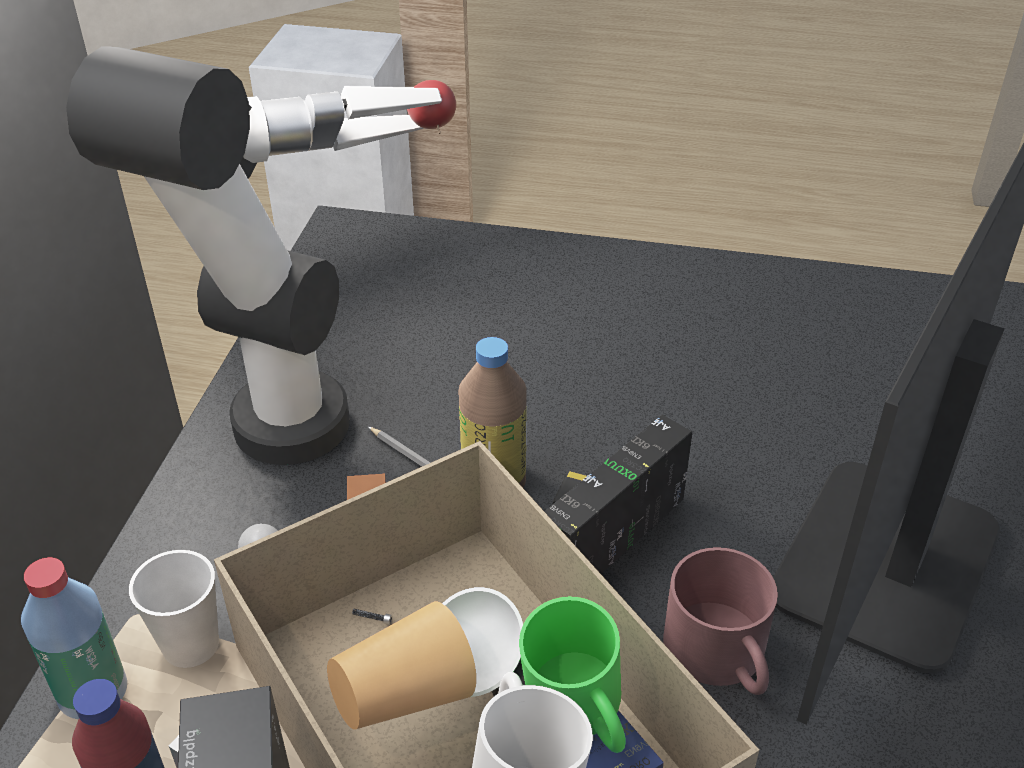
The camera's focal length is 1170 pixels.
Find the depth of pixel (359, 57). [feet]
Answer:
7.7
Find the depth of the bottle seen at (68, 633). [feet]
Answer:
3.0
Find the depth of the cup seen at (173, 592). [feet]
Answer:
3.4
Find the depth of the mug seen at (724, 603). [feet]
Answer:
3.5
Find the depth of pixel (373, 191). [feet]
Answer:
8.1
